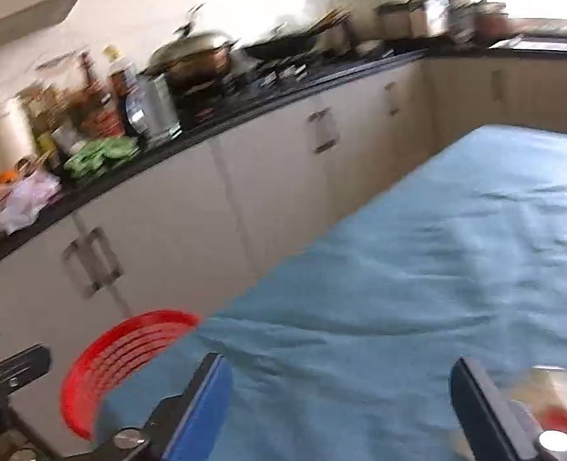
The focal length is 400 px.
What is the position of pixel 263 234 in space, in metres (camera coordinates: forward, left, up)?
(1.162, 0.059, -0.012)

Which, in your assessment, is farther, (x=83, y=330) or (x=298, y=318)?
(x=83, y=330)

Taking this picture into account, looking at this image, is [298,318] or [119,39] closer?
[298,318]

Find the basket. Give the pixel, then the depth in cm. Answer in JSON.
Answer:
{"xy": [116, 334], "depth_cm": 49.3}

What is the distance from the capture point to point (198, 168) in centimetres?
97.3

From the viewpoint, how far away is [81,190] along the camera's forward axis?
30.56 inches

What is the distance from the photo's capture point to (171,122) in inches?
37.55

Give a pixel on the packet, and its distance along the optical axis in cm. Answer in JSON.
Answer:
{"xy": [566, 404], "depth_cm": 14.6}

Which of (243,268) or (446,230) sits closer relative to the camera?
(446,230)

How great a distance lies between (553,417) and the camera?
146mm

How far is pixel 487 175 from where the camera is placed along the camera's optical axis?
0.46 m

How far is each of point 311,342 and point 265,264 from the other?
2.967 ft

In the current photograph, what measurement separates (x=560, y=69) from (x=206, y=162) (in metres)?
1.34

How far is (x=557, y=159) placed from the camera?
458 mm

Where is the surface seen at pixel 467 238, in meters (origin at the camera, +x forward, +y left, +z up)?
(0.352, -0.177, -0.006)

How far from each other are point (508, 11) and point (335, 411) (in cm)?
204.9

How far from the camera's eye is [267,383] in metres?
0.26

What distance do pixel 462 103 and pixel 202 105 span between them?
44.05 inches

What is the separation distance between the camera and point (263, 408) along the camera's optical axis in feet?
0.80
